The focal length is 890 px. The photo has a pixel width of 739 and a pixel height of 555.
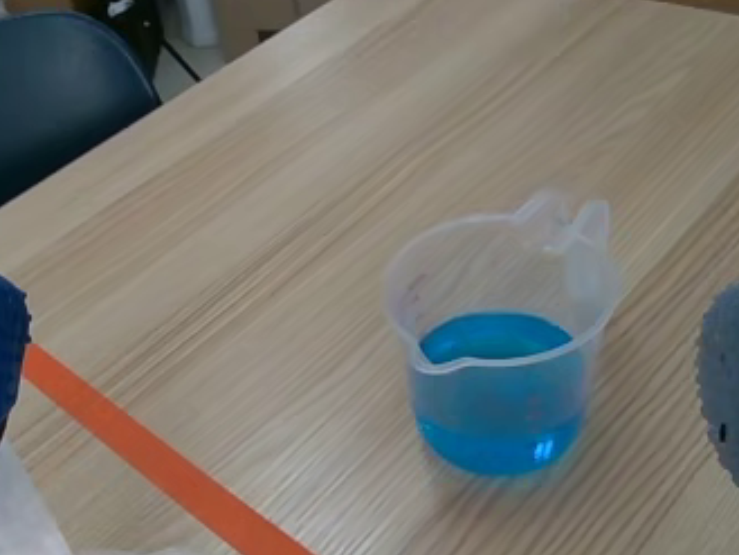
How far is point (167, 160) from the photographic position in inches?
24.58

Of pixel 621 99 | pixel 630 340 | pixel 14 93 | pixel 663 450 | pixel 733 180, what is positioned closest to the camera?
pixel 663 450

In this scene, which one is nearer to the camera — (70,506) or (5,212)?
(70,506)

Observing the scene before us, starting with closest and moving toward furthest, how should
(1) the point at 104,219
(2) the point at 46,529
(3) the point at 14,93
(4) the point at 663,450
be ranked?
(2) the point at 46,529 < (4) the point at 663,450 < (1) the point at 104,219 < (3) the point at 14,93

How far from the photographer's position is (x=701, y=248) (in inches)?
19.59

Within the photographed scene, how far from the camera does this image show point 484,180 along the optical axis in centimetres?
56.5

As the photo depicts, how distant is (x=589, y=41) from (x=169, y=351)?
40.7 centimetres

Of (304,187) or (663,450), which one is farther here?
(304,187)

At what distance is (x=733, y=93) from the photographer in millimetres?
611

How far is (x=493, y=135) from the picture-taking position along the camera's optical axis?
603 mm

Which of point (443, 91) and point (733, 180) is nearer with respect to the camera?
point (733, 180)

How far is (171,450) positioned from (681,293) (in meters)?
0.27

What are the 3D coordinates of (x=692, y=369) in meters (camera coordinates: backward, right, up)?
(-0.431, 0.151, -0.044)

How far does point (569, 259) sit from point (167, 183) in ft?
1.03

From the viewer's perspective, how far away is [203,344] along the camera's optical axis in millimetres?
475

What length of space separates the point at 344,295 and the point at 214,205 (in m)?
0.13

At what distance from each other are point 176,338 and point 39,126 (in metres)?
0.29

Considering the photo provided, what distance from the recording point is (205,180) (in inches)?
23.57

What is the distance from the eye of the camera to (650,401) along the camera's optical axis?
0.42 m

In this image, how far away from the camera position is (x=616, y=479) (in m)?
0.39

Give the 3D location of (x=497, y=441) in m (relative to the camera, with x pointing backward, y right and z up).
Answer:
(-0.378, 0.053, -0.070)

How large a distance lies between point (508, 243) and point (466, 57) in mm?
327

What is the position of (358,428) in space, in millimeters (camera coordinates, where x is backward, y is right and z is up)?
(-422, -6, -72)
